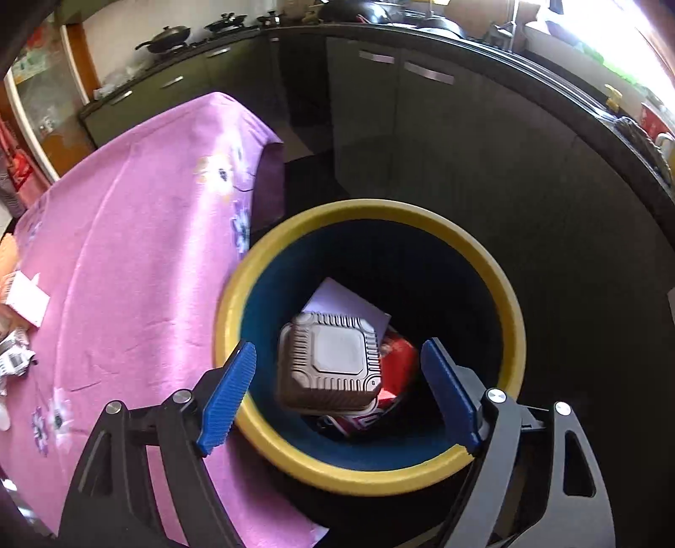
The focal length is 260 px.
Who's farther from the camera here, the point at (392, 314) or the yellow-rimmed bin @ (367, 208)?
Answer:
point at (392, 314)
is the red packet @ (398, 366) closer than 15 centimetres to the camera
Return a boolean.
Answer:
False
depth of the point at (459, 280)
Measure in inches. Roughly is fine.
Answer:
9
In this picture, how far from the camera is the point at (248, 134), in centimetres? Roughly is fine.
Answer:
31
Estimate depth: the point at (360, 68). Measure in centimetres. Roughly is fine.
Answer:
55
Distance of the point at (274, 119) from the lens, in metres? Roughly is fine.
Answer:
1.54
